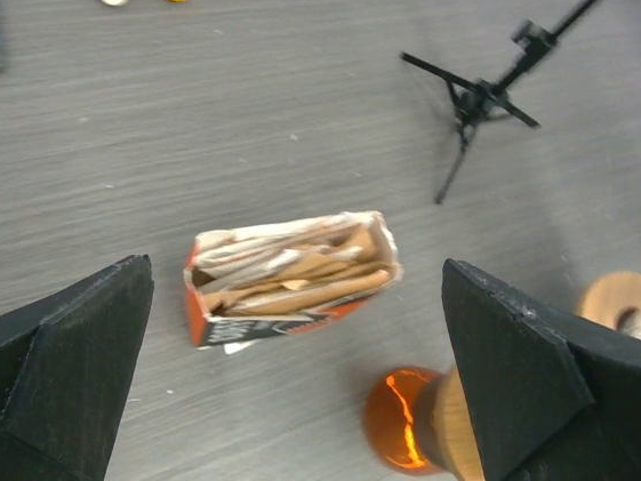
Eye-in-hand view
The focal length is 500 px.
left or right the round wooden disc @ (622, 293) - Right.
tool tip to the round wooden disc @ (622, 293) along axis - 137 mm.
